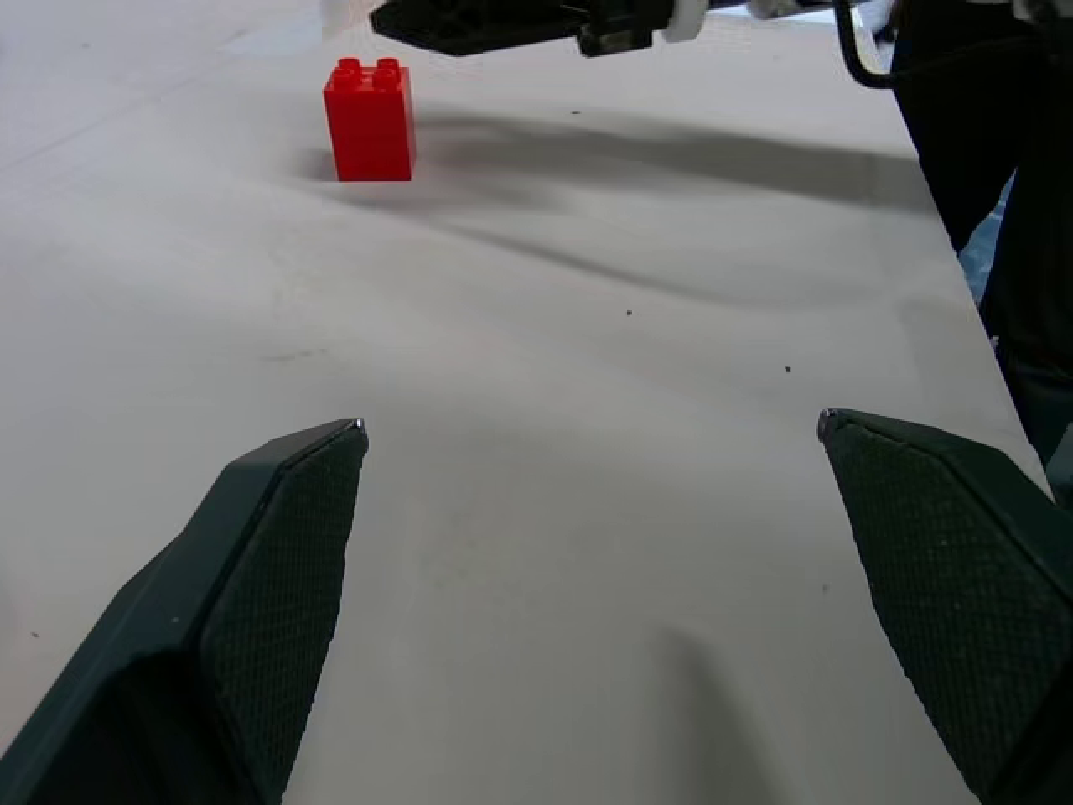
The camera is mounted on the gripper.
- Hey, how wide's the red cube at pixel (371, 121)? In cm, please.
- Maybe 3.3 centimetres.
